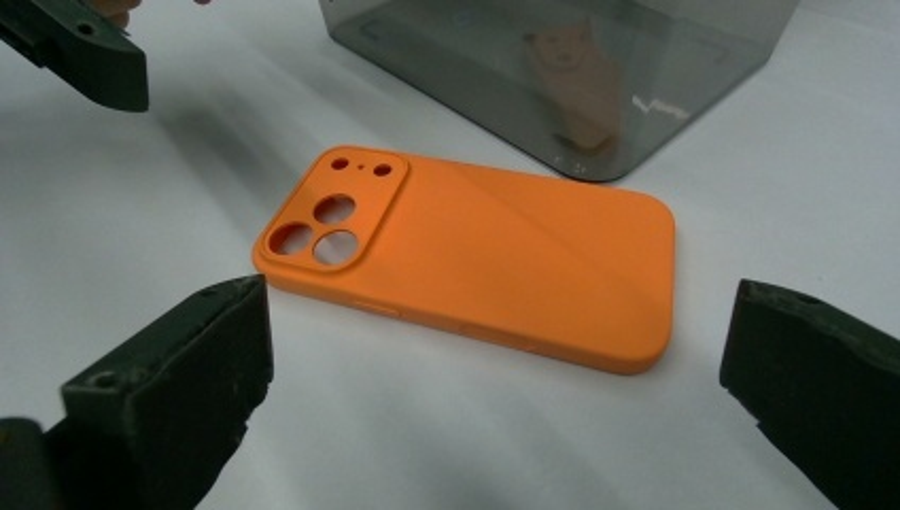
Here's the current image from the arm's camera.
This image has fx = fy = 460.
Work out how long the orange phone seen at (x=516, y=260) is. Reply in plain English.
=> Around 147 mm long.
